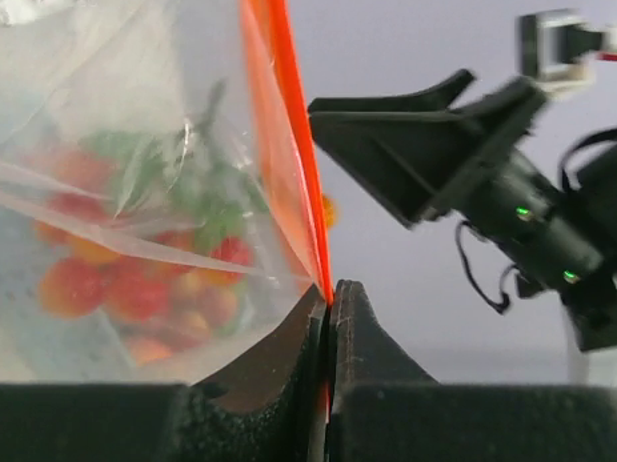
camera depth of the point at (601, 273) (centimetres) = 32.7
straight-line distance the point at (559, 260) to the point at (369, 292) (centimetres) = 52.6
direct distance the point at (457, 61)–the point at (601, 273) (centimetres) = 41.6
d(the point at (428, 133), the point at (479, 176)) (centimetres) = 3.6
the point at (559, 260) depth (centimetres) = 32.0
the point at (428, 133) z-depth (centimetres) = 26.9
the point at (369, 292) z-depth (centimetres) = 83.6
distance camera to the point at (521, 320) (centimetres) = 81.9
